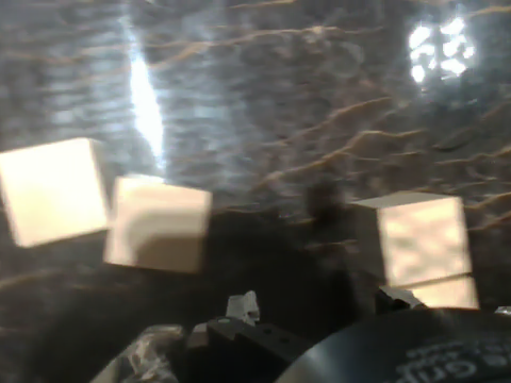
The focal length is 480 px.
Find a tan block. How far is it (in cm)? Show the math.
Location: (411, 230)
Edges: (359, 244), (466, 231)
Apparent size = √((466 − 359)² + (244 − 231)²) = 108 px
Physical size ≈ 6.6 cm
Distance from the camera = focal length × physical size ÷ apparent size = 480 × 6.6 ÷ 108 = 29.3 cm
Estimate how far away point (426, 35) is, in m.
0.337
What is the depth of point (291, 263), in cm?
33.1
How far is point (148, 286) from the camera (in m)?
0.316
